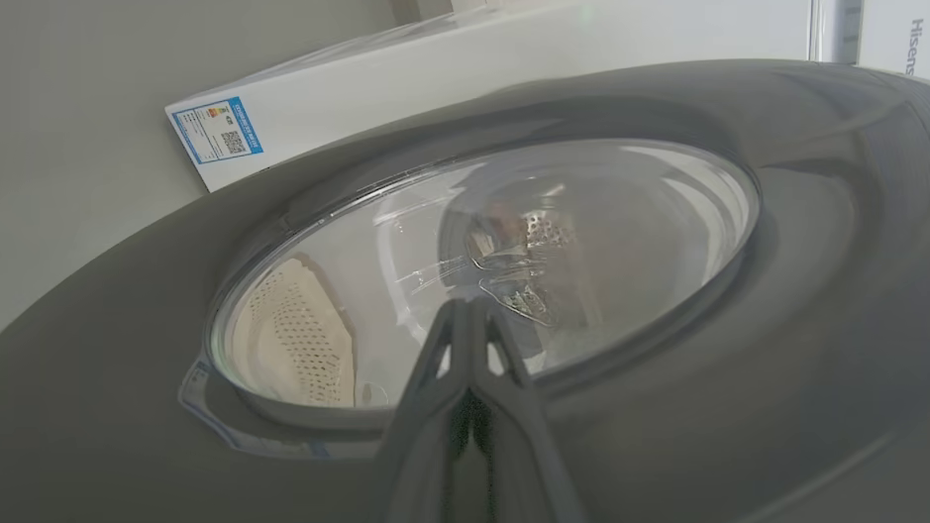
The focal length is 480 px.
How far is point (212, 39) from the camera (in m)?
0.633
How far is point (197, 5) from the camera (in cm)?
62.0
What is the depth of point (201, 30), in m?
0.621
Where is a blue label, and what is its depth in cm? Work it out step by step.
Location: (218, 129)
Edges: (209, 104), (224, 161)
Size in the image = sqrt((224 - 209)^2 + (161 - 104)^2) = 59 px
Real size ≈ 7.2 cm
Depth = focal length * real size / size in the image = 480 * 7.2 / 59 = 58.6 cm
